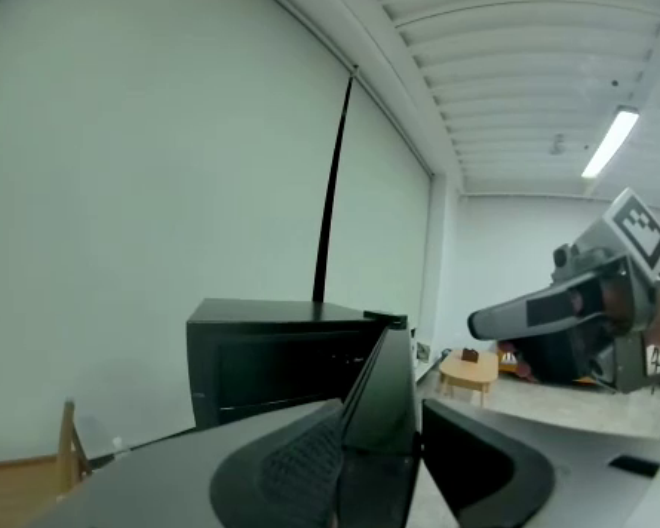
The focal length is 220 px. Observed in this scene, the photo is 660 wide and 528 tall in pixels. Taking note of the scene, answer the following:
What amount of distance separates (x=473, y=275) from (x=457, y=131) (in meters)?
2.19

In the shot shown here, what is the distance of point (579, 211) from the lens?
2116 mm

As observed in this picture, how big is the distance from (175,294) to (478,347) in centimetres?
383.9

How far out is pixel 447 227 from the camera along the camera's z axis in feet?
8.86

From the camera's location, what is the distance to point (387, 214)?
1.86 metres

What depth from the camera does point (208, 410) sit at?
0.981ft

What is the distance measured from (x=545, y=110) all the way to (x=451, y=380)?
272.0cm

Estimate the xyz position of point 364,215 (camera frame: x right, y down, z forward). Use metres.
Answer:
(0.235, -0.347, 1.580)

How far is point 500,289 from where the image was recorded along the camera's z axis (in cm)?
282.4

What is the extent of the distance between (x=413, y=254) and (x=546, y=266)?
7.538 feet

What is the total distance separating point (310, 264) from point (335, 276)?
0.20 metres

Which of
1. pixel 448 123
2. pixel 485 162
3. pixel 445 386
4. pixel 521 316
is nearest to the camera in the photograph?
pixel 521 316

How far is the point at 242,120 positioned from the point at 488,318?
1.12m

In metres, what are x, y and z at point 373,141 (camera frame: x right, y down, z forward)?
(0.298, -0.955, 1.628)

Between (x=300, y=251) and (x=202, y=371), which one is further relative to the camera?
(x=300, y=251)

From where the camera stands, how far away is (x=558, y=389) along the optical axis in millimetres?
1573

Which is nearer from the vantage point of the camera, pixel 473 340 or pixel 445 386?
pixel 445 386

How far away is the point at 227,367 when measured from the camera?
1.164ft

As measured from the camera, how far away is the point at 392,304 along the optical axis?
1.98m

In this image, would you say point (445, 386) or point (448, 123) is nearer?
point (445, 386)

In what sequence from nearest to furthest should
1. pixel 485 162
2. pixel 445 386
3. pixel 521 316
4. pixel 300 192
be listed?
pixel 521 316 < pixel 300 192 < pixel 445 386 < pixel 485 162

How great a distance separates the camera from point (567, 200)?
225.2 cm

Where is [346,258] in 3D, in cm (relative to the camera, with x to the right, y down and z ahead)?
(10.3, -3.4, 144.8)
